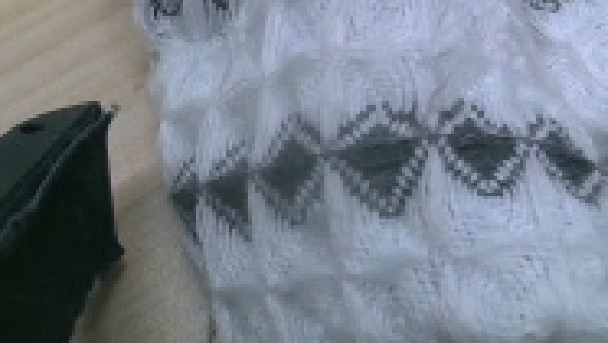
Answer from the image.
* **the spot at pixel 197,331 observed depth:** 4.0 in
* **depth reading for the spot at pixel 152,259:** 4.2 in
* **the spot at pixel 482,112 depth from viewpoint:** 2.9 in
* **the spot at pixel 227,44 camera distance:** 3.6 in
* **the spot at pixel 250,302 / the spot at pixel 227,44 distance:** 1.3 in
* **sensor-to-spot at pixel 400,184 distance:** 2.9 in
